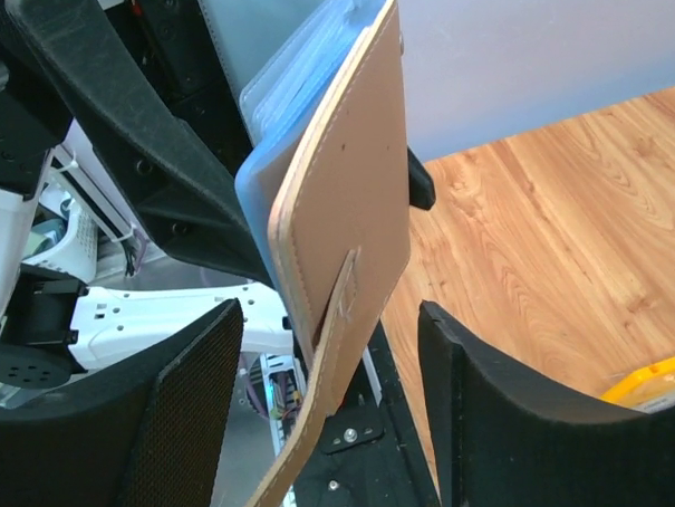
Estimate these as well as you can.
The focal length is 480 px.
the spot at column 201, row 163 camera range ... 15 cm
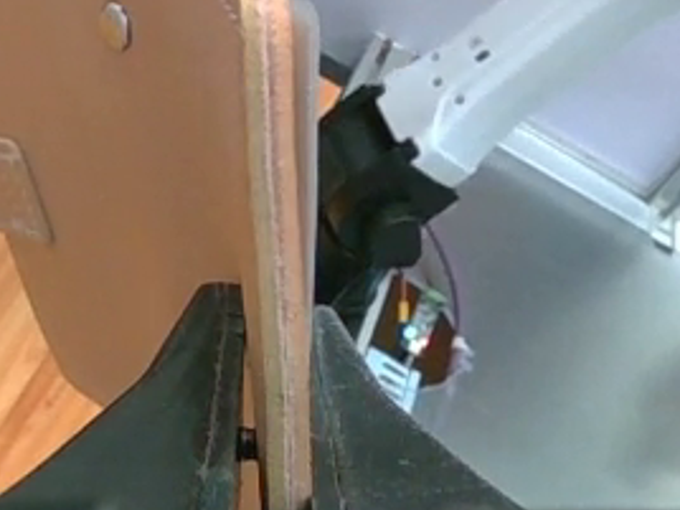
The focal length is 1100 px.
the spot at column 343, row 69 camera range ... 95 cm
